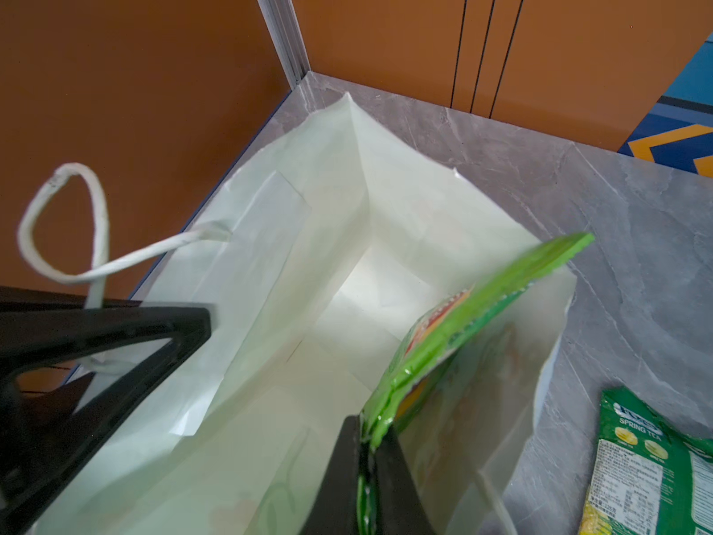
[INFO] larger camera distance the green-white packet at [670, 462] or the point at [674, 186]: the point at [674, 186]
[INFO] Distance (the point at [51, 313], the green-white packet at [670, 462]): 18.0 inches
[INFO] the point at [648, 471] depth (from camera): 10.9 inches
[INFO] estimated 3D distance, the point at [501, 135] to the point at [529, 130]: 1.8 inches
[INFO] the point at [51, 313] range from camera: 3.8 inches
